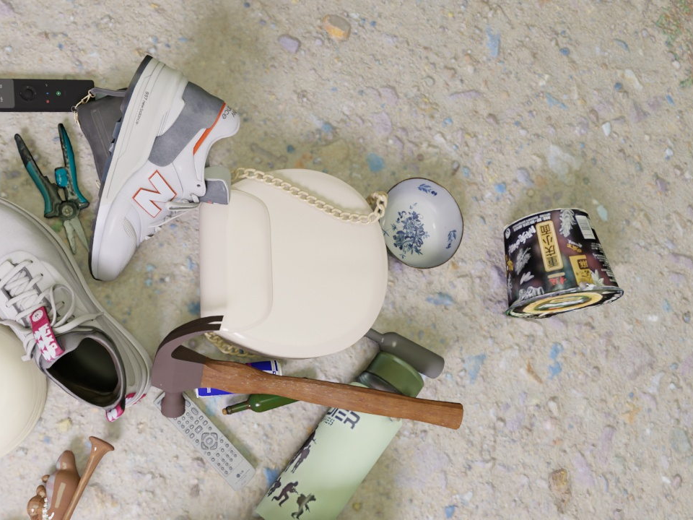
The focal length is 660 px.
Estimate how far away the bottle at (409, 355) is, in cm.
79.2
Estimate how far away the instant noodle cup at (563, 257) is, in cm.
83.0
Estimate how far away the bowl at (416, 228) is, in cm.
82.4
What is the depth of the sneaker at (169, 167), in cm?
67.8
